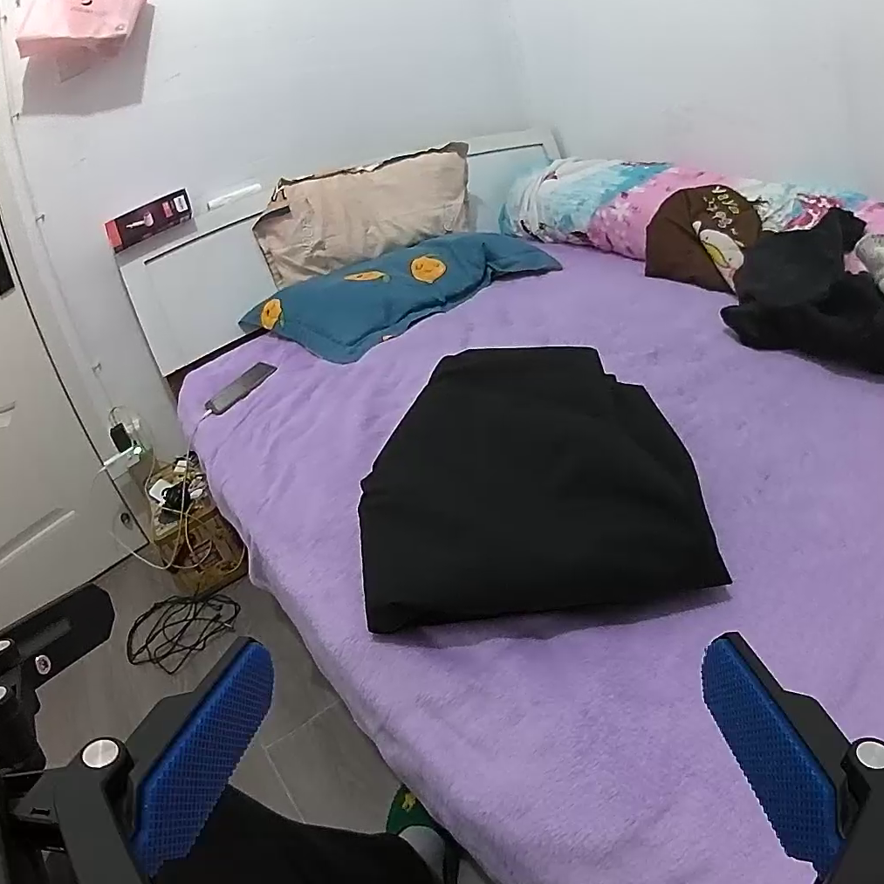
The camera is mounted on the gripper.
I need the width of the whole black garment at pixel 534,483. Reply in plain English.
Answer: The span of the whole black garment at pixel 534,483 from edge to edge is 31.5 cm.
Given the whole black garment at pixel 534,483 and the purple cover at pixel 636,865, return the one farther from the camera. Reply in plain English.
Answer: Given the whole black garment at pixel 534,483 and the purple cover at pixel 636,865, the farther one from the lens is the whole black garment.
